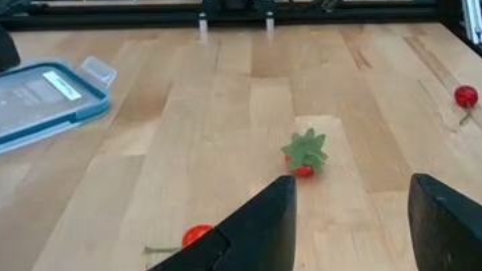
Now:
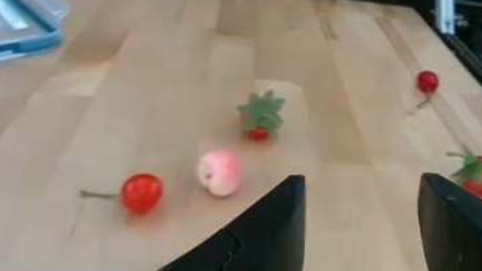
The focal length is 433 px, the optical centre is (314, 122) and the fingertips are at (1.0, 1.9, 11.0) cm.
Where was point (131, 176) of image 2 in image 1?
[190, 228]
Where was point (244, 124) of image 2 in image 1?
[289, 164]
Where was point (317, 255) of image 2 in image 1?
out of view
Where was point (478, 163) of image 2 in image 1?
out of view
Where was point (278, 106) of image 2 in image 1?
[321, 142]
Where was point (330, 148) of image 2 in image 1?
[376, 177]
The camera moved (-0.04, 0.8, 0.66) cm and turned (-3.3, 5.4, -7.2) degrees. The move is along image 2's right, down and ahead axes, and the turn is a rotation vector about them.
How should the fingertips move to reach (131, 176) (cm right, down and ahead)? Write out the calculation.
Match in image 1: (190, 228)
Lens distortion: small
Without the rotation = (190, 228) rotated by (3.3, -5.4, 7.2) degrees = (135, 186)
Parallax in y = 186 - 176 = 10 px
Pixels from centre = 186 - 122 = 64 px
Depth = (focal length * move down - pixels from centre * move ahead) / parallax = (433 * 0.8 - 64 * 0.66) / 10 = (346.4 - 42.24) / 10 = 304.16 / 10 = 30.4 cm
Right of the camera = (x - centre x) * depth / focal length = (131 - 314) * 30.4 / 433 = -12.8 cm
Down from the camera = (y - centre y) * depth / focal length = (176 - 122) * 30.4 / 433 = 3.8 cm
From the fingertips = (right, down, depth) - fingertips = (-12.8, 3.8, 30.4) - (1.0, 1.9, 11.0) = (-13.8, 1.9, 19.4) cm
Would closing now pinch that exact spot? no
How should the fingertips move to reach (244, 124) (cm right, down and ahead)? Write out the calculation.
Match in image 1: (289, 164)
Lens distortion: small
Without the rotation = (289, 164) rotated by (3.3, -5.4, 7.2) degrees = (244, 133)
Parallax in y = 133 - 124 = 9 px, too small to triangulate
Estimated depth ~ 35.1 cm
Right of the camera = (x - centre x) * depth / focal length = (244 - 314) * 35.1 / 433 = -5.7 cm
Down from the camera = (y - centre y) * depth / focal length = (124 - 122) * 35.1 / 433 = 0.2 cm
From the fingertips = (right, down, depth) - fingertips = (-5.7, 0.2, 35.1) - (1.0, 1.9, 11.0) = (-6.7, -1.7, 24.1) cm
Would closing now pinch that exact spot? no
